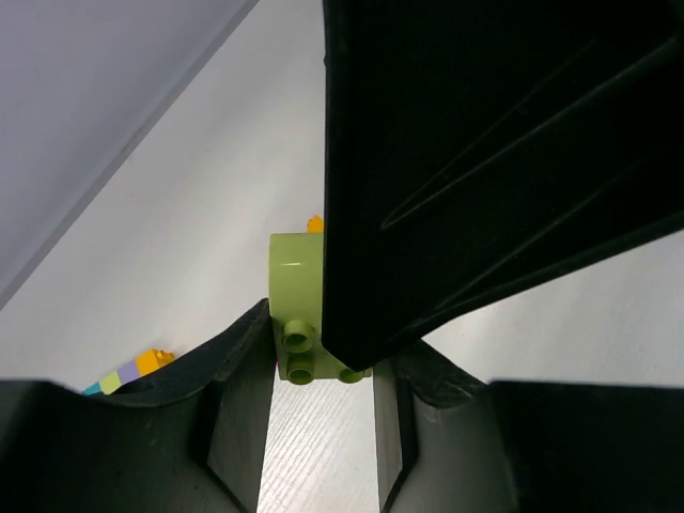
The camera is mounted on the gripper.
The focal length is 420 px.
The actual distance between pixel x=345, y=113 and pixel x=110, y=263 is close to 474 millimetres.
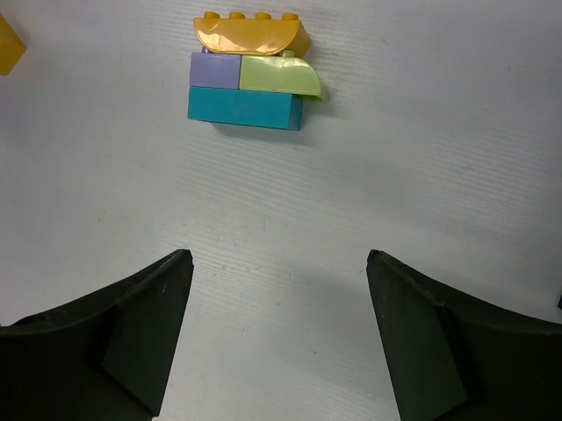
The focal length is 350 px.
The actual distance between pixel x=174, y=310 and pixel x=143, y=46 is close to 198 millimetres.
